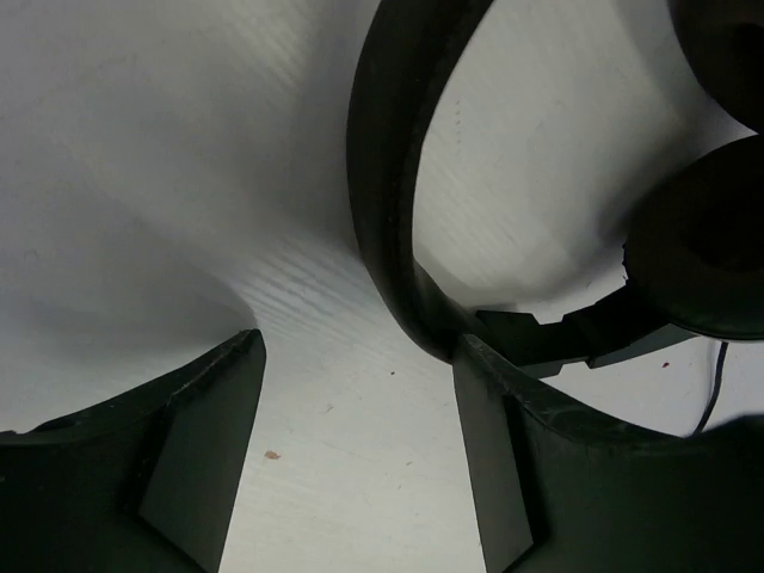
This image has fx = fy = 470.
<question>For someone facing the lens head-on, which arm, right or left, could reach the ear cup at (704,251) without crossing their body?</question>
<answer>left</answer>
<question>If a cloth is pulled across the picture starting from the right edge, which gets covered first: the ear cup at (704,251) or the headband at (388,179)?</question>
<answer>the ear cup</answer>
